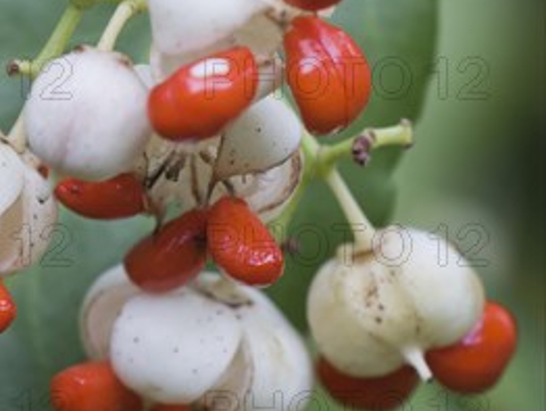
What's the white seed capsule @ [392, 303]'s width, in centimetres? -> Around 1.0 cm, I'd say.
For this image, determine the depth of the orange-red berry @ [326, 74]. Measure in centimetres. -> 14.6 cm.
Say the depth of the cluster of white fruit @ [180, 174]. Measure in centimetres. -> Its depth is about 15.6 cm.
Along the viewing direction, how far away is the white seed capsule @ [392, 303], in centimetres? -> Depth: 16.4 cm.
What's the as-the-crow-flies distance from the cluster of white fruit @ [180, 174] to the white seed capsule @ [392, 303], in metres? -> Best guess: 0.017 m.
